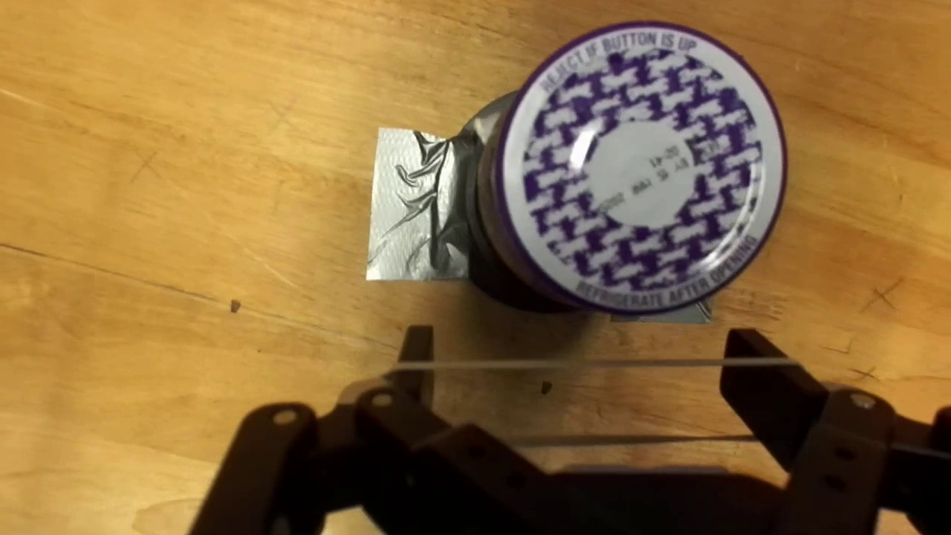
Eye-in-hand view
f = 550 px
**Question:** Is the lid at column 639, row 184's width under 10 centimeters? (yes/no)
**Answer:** yes

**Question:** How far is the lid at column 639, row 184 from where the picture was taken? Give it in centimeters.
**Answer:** The depth is 11.8 centimeters.

